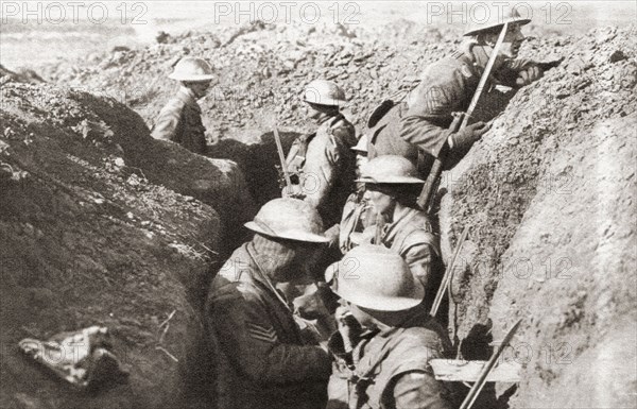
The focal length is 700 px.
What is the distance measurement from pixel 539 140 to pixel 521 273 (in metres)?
1.33

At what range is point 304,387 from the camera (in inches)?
205

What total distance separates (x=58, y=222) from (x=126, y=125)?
9.71 feet

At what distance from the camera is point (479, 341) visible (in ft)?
20.5

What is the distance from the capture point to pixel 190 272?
5.99 metres

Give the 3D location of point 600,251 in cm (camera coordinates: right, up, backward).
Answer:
(201, -33, -502)

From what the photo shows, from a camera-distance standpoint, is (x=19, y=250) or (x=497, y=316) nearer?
(x=19, y=250)

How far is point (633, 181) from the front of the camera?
202 inches

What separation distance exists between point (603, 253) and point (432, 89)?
274cm

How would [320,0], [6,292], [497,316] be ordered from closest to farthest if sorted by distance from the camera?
1. [6,292]
2. [497,316]
3. [320,0]

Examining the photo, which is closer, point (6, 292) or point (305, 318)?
point (6, 292)

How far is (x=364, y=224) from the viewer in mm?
7543

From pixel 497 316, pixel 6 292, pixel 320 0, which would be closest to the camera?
pixel 6 292

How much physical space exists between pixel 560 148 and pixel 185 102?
15.8 feet

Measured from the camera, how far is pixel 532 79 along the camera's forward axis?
7.14 metres

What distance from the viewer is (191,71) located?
30.2 ft

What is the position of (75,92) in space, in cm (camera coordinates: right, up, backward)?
(-261, 120, -758)

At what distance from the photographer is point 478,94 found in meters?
7.05

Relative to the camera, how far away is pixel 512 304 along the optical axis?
5930 millimetres

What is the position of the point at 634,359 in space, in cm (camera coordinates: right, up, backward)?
(183, -90, -408)

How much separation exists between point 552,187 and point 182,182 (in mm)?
3962

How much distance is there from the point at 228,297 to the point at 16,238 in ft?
4.85
